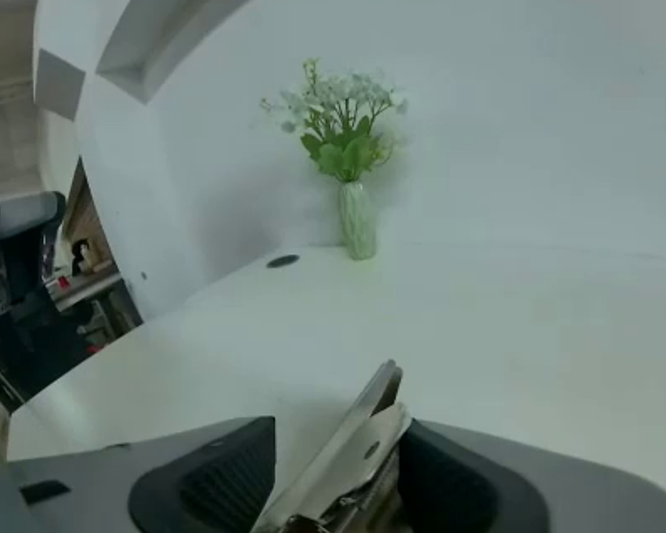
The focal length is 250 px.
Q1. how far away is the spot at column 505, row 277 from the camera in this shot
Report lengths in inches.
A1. 10.7 inches

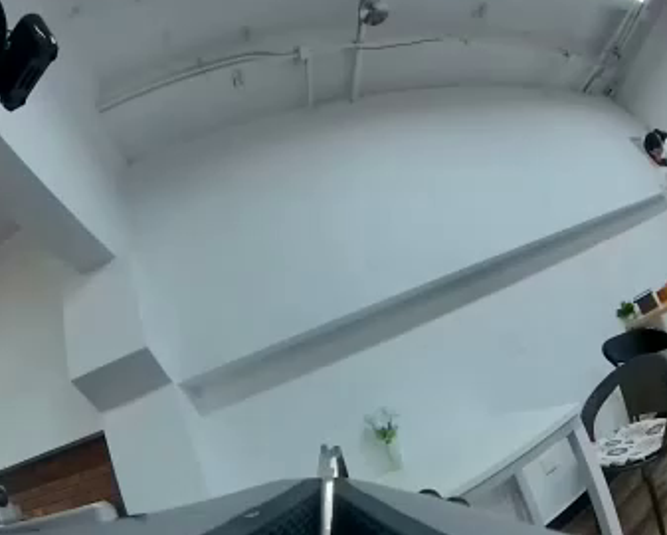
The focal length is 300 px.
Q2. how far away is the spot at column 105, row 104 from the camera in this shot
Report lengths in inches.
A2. 61.4 inches

